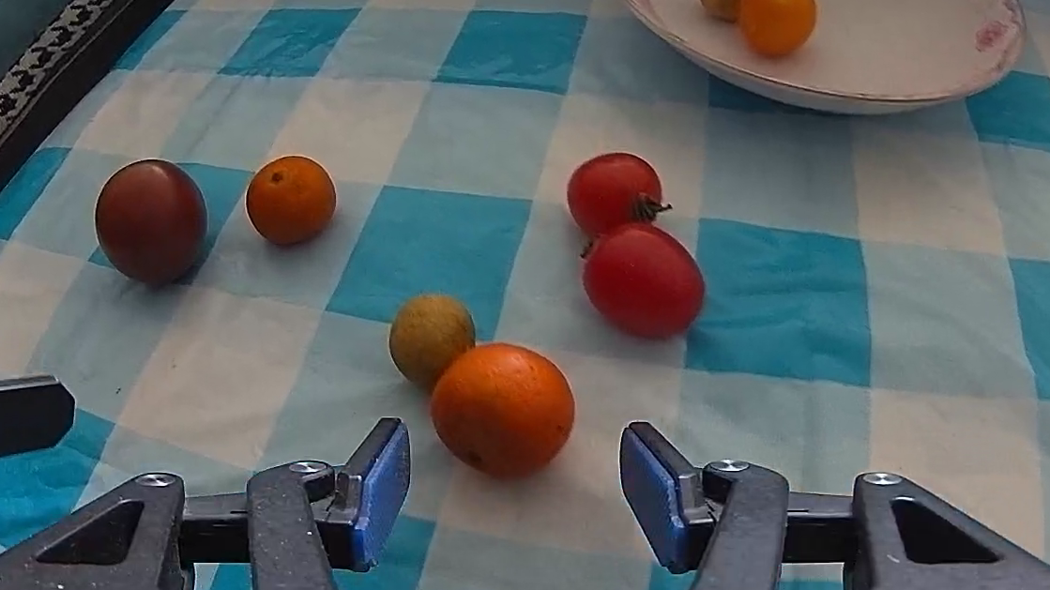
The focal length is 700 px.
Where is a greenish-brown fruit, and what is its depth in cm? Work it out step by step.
Location: (431, 337)
Endpoints: (397, 369), (460, 302)
Apparent size = √((460 - 397)² + (369 - 302)²) = 92 px
True size ≈ 2.5 cm
Distance = focal length × true size / apparent size = 700 × 2.5 / 92 = 19.0 cm
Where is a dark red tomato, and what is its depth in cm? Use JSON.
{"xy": [151, 220], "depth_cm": 20.1}
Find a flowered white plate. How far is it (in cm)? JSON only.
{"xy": [935, 57], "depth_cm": 23.4}
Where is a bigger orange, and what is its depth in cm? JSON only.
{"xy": [502, 408], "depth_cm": 15.6}
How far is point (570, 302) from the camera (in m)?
0.203
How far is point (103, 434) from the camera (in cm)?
18.7
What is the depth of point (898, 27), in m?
0.250
